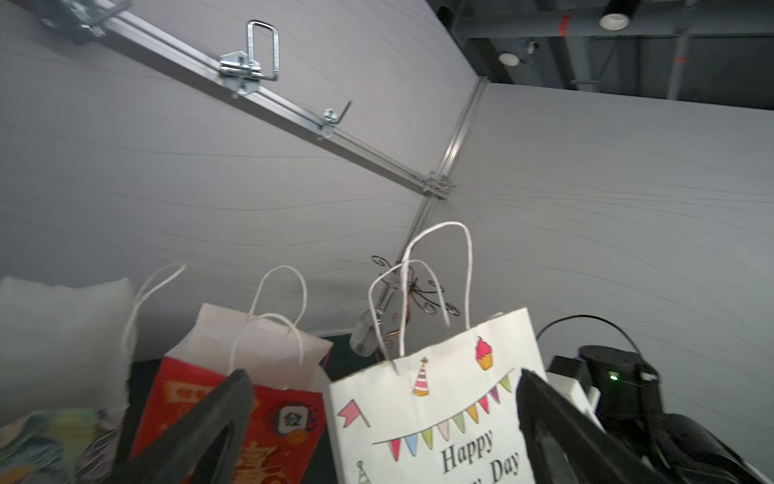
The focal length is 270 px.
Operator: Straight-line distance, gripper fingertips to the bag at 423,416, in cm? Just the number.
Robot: 10.6
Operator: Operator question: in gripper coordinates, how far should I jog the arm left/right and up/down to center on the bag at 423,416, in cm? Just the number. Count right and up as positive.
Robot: (2.7, -9.2)
